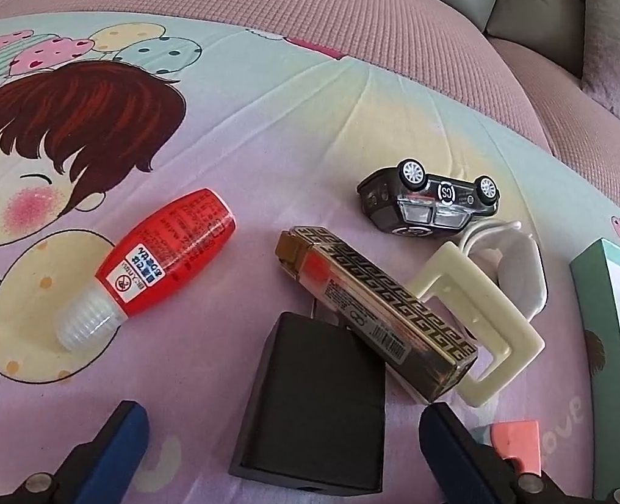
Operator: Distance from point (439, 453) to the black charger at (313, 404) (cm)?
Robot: 4.0 cm.
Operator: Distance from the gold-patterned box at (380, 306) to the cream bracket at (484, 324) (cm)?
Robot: 3.9 cm.
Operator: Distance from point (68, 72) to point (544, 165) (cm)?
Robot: 36.7 cm.
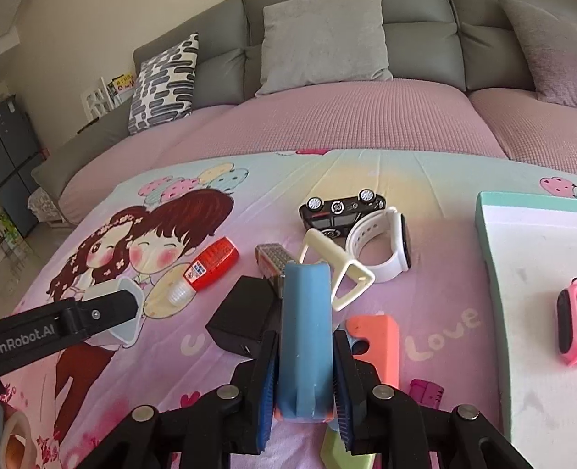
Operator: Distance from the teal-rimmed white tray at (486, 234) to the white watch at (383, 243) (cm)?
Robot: 8.6 cm.
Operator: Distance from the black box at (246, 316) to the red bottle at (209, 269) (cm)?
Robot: 7.7 cm.
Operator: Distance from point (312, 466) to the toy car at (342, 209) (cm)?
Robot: 18.7 cm.
